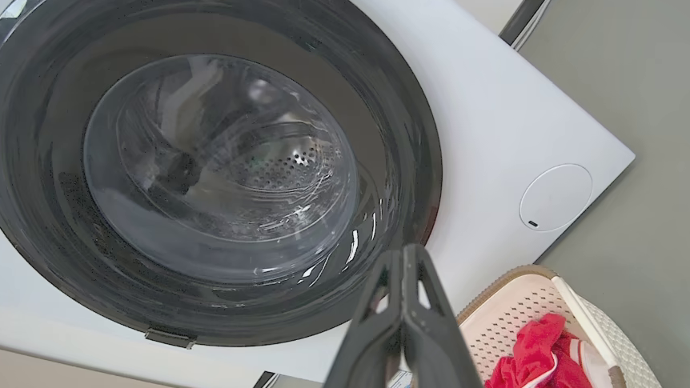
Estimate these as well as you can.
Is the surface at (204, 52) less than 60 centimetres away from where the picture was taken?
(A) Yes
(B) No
(A) Yes
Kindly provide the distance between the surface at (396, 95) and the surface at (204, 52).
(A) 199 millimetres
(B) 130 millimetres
(A) 199 millimetres
